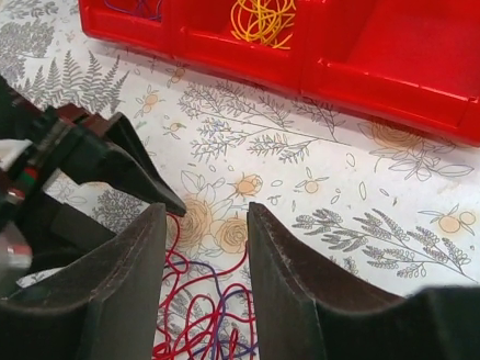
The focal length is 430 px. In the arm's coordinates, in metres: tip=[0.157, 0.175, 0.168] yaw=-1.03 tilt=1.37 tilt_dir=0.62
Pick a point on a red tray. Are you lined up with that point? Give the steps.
Red tray: at (422, 10)
Spot straight below the gripper: (297, 294)
Gap right in the image ≈ 0.116 m
Gap up in the image ≈ 0.205 m
Image right, in the arm's axes = (cos(yaw), sin(yaw)) = (cos(-1.03), sin(-1.03)) = (0.515, -0.857)
Image up, in the arm's axes = (-sin(yaw), cos(yaw)) = (0.857, 0.515)
Move = gap right · image right + gap up · image up = 0.116 · (0.515, -0.857) + 0.205 · (0.857, 0.515) = (0.235, 0.006) m
Target = tip + move = (0.157, 0.175) + (0.235, 0.006) = (0.392, 0.181) m
Length of the move = √(0.235² + 0.006²) = 0.235 m
Lined up (within 0.02 m)? 0.235 ≥ 0.02, so no
